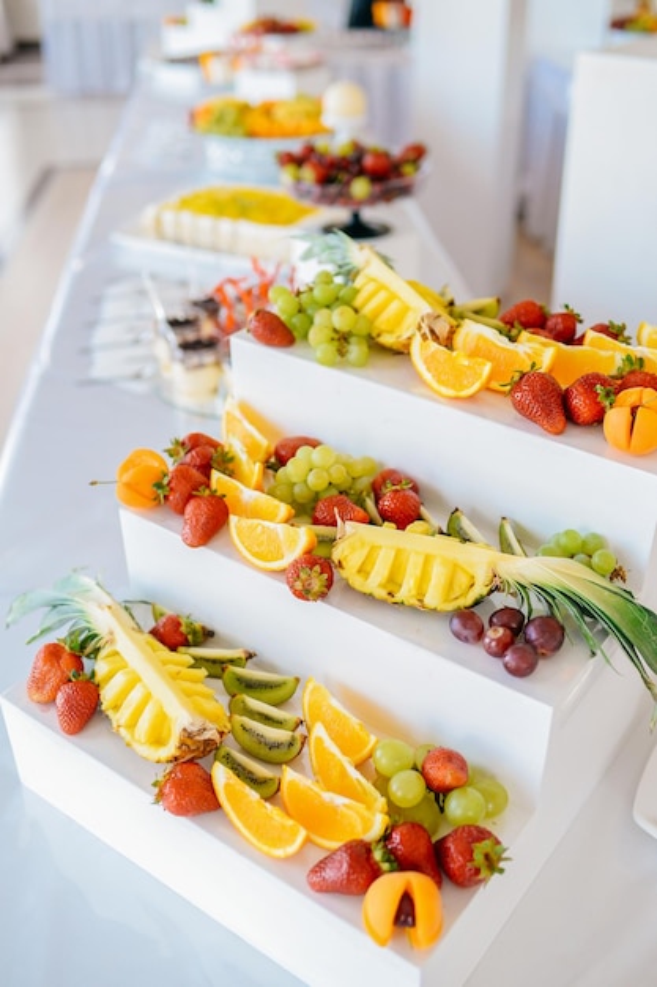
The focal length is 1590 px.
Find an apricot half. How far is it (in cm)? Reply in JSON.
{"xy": [389, 904], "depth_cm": 89.3}
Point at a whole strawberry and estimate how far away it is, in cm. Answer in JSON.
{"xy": [348, 867], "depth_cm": 91.4}
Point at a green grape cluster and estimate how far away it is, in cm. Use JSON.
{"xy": [423, 798], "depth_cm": 97.0}
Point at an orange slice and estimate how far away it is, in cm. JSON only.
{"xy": [328, 812], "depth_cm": 96.1}
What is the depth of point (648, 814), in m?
1.056
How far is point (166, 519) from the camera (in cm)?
114.9
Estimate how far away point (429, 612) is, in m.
1.036
